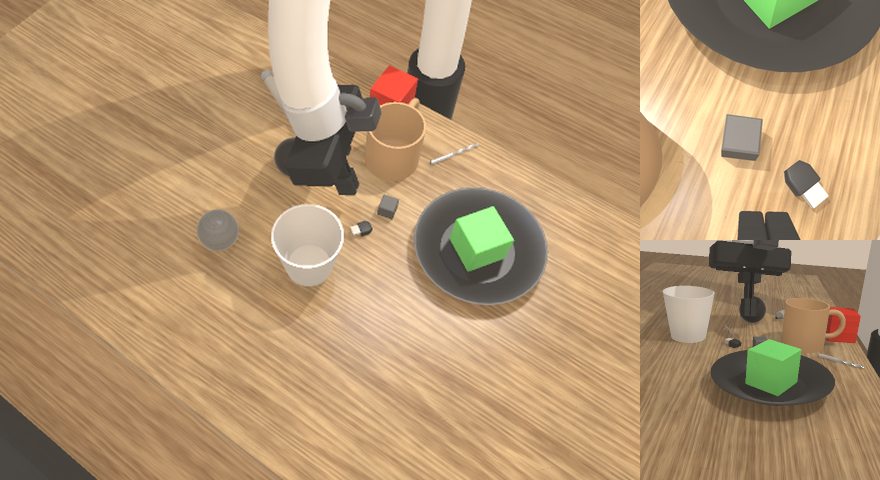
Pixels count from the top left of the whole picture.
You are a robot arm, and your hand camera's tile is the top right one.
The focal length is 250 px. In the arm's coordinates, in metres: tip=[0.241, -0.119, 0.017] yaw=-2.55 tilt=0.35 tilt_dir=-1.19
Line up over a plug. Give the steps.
Plug: at (805, 183)
Where the gripper would land: (751, 230)
Gap right in the picture ≈ 0.032 m
Gap up in the picture ≈ 0.028 m
Picture right, in the arm's axes = (cos(yaw), sin(yaw)) = (cos(-2.55), sin(-2.55)) = (-0.830, -0.558)
Picture up, in the arm's axes = (-sin(yaw), cos(yaw)) = (0.558, -0.830)
Move = gap right * picture right + gap up * picture up = 0.032 * (-0.830, -0.558) + 0.028 * (0.558, -0.830) = (-0.011, -0.041) m
Target = tip + move = (0.241, -0.119) + (-0.011, -0.041) = (0.230, -0.160) m
Length of the move = sqrt((-0.011)^2 + (-0.041)^2) = 0.042 m
Lined up before the move (within 0.02 m)? 0.042 >= 0.02, so no
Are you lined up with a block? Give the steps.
Block: at (742, 137)
Where the gripper would land: (751, 230)
Gap right in the picture ≈ -0.009 m
Gap up in the picture ≈ 0.053 m
Picture right, in the arm's axes = (cos(yaw), sin(yaw)) = (cos(-2.55), sin(-2.55)) = (-0.830, -0.558)
Picture up, in the arm's axes = (-sin(yaw), cos(yaw)) = (0.558, -0.830)
Move = gap right * picture right + gap up * picture up = -0.009 * (-0.830, -0.558) + 0.053 * (0.558, -0.830) = (0.037, -0.039) m
Target = tip + move = (0.241, -0.119) + (0.037, -0.039) = (0.278, -0.158) m
Length of the move = sqrt(0.037^2 + (-0.039)^2) = 0.054 m
Lined up (within 0.02 m)? 0.054 >= 0.02, so no
